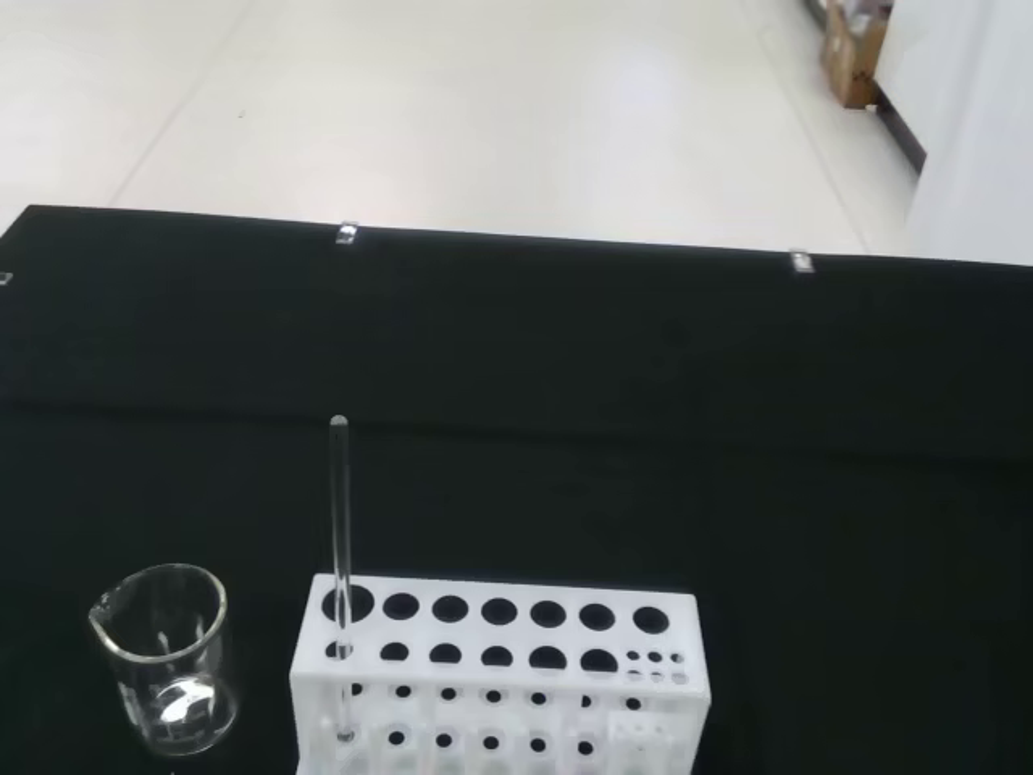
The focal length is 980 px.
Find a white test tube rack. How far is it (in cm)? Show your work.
Pixel: (501, 678)
Edge pixels: (289, 674), (707, 674)
Apparent size = 707 - 289 = 418 px
Actual size: about 22.8 cm
Depth = focal length * actual size / apparent size = 980 * 22.8 / 418 = 53.5 cm
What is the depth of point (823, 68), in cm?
386.4
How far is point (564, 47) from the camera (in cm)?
380.3
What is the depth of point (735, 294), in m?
1.025
